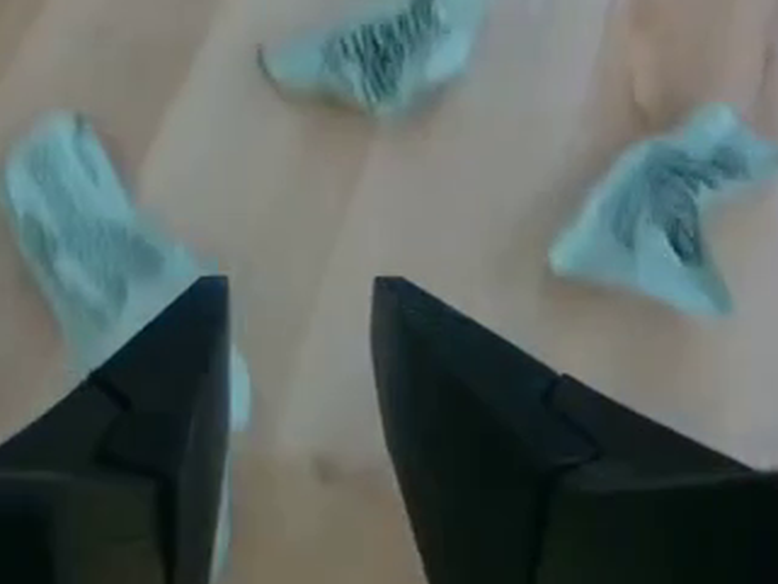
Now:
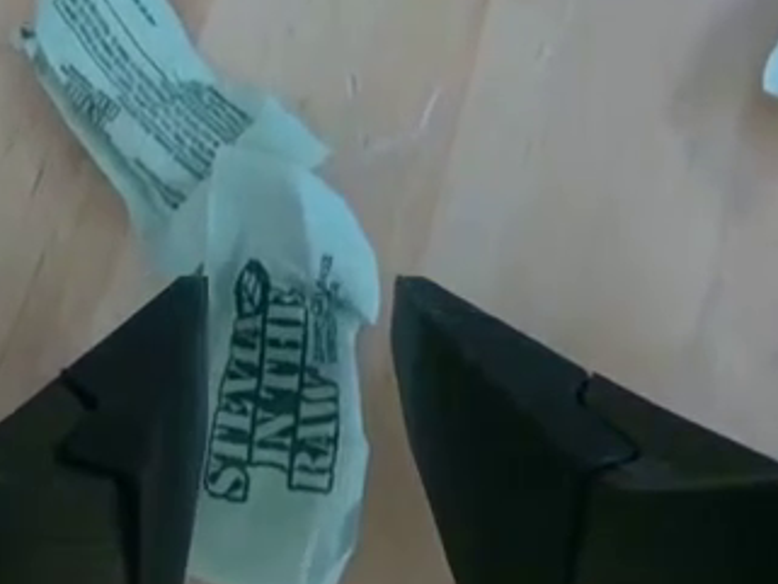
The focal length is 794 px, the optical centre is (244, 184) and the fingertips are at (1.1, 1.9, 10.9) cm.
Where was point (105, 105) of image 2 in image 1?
[52, 241]
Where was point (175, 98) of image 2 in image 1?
[106, 241]
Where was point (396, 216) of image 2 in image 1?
[269, 345]
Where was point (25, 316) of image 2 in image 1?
out of view
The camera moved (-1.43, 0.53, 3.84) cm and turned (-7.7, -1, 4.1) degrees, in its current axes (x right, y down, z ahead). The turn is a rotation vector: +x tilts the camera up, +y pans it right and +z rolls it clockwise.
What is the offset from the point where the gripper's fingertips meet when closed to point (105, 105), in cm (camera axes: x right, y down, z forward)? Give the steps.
Match in image 1: (52, 241)
Lens distortion: small
Without the rotation = (52, 241) rotated by (7.7, 1, -4.1) degrees = (68, 147)
Shift in y = 147 - 105 = 42 px
Pixels from centre = 147 - 184 = -37 px
Depth = (focal length * move down - pixels from centre * move ahead) / shift = (794 * 0.53 - (-37) * 3.84) / 42 = (420.82 - (-142.08)) / 42 = 562.9 / 42 = 13.4 cm
Right of the camera = (x - centre x) * depth / focal length = (105 - 244) * 13.4 / 794 = -2.3 cm
Down from the camera = (y - centre y) * depth / focal length = (105 - 184) * 13.4 / 794 = -1.3 cm
Offset = (right, down, depth) - fingertips = (-2.3, -1.3, 13.4) - (1.1, 1.9, 10.9) = (-3.4, -3.2, 2.5) cm
Would closing now pinch that exact spot? no
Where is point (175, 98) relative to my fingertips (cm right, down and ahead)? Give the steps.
Match in image 1: (106, 241)
Lens distortion: small
Without the rotation = (106, 241) rotated by (7.7, 1, -4.1) degrees = (121, 143)
Shift in x = 121 - 175 = -54 px
Pixels from centre = 121 - 244 = -123 px
Depth = (focal length * move right - pixels from centre * move ahead) / shift = (794 * (-1.43) - (-123) * 3.84) / (-54) = (-1135.42 - (-472.32)) / (-54) = -663.1 / (-54) = 12.3 cm
Right of the camera = (x - centre x) * depth / focal length = (175 - 244) * 12.3 / 794 = -1.1 cm
Down from the camera = (y - centre y) * depth / focal length = (98 - 184) * 12.3 / 794 = -1.3 cm
Offset = (right, down, depth) - fingertips = (-1.1, -1.3, 12.3) - (1.1, 1.9, 10.9) = (-2.2, -3.2, 1.4) cm
Would closing now pinch that exact spot? no
